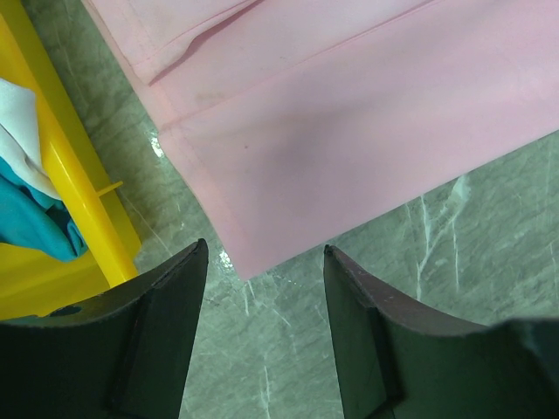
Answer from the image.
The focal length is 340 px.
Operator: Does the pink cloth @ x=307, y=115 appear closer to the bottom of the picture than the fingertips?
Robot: No.
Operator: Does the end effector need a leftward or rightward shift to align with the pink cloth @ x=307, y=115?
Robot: Right.
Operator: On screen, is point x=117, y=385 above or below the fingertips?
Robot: Below.
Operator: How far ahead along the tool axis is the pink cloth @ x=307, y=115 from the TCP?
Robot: 10.6 centimeters.
